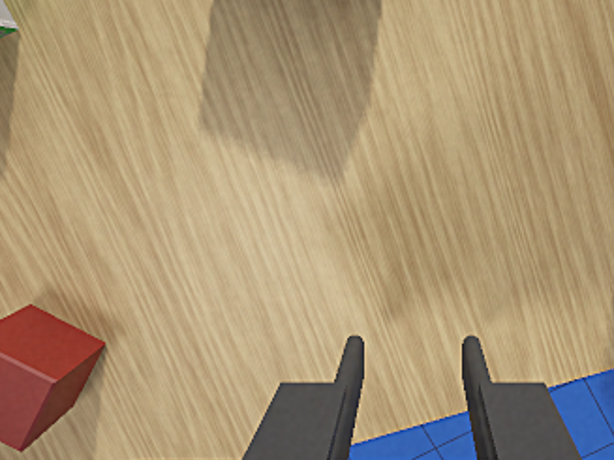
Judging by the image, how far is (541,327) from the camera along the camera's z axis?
18.0 centimetres

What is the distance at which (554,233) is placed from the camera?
0.563 ft

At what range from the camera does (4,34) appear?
190mm

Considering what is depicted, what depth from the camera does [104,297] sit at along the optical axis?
0.681 ft

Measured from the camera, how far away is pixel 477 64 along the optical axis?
16.5 centimetres

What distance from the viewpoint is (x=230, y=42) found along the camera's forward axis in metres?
0.18

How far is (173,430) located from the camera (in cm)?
21.5

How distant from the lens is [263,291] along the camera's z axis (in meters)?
0.20

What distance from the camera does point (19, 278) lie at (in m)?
0.21
